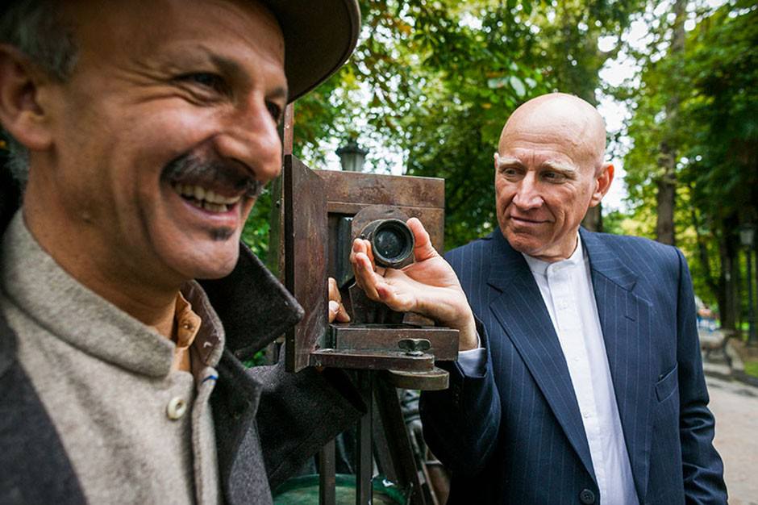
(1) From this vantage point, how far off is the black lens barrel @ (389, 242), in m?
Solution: 0.856 m.
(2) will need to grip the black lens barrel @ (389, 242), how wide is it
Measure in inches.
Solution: 2.6 in.
